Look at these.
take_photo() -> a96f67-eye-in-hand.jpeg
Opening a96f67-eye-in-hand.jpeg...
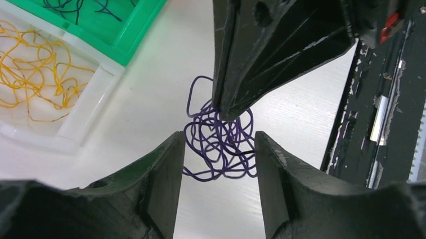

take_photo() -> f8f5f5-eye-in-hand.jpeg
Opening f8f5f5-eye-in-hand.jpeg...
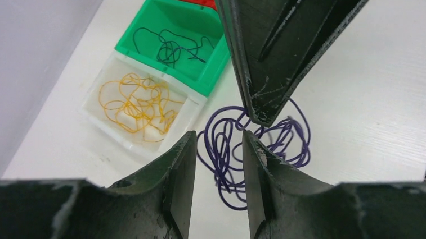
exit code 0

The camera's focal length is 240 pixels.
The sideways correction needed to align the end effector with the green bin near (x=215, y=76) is 0.7 cm to the left.
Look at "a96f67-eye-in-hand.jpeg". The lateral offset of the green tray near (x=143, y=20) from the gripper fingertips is 9.8 cm to the left.
